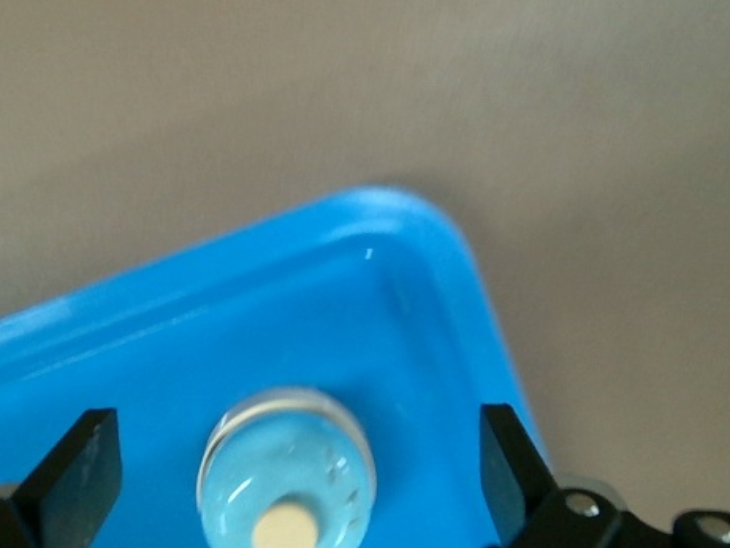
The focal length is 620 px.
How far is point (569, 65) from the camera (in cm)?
23.7
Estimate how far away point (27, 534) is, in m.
0.099
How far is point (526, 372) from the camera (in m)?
0.238
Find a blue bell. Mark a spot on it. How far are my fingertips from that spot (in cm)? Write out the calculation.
Where the fingertips would meet: pixel (298, 417), depth ≈ 16.4 cm
Blue bell: pixel (290, 464), depth ≈ 19.7 cm
Forward = object depth - fingertip depth = 19.7 - 16.4 = 3.3 cm
Right of the fingertips ≈ -0.5 cm
Down from the fingertips ≈ 2.8 cm
Distance = √(forward² + right² + down²) = √(3.3² + (-0.5)² + 2.8²) = 4.4 cm
